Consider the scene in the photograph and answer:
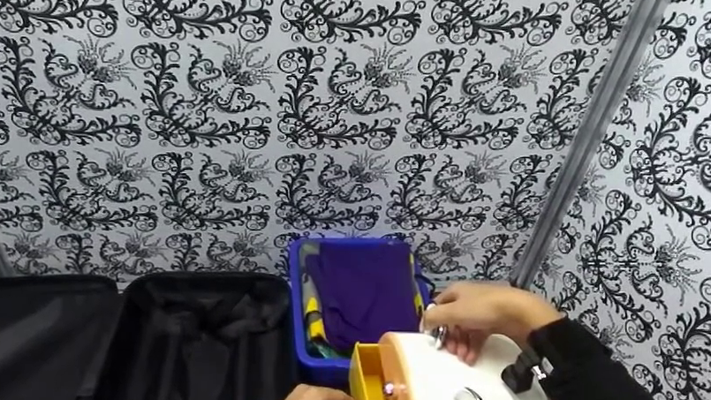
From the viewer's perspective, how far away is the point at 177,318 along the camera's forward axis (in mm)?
854

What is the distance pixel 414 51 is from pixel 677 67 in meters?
0.399

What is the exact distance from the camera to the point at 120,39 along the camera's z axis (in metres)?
0.717

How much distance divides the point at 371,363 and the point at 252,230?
1.418 ft

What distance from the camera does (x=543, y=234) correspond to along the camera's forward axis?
1087 mm

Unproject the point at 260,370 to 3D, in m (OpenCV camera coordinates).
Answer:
(-0.173, 0.311, 0.802)

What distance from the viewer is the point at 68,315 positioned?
2.498 feet

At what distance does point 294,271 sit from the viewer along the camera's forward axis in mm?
915

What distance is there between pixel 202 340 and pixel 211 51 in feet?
1.740

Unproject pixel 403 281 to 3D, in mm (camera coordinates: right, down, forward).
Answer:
(95, 169, 952)

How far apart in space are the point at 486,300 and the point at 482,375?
97 mm

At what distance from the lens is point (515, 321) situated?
1.863ft

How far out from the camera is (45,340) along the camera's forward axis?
2.338 ft

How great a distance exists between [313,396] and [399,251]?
1.665 feet

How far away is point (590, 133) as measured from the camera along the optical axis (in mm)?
958

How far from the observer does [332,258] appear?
0.944 m

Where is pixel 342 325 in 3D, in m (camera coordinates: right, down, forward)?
(-0.023, 0.221, 0.801)
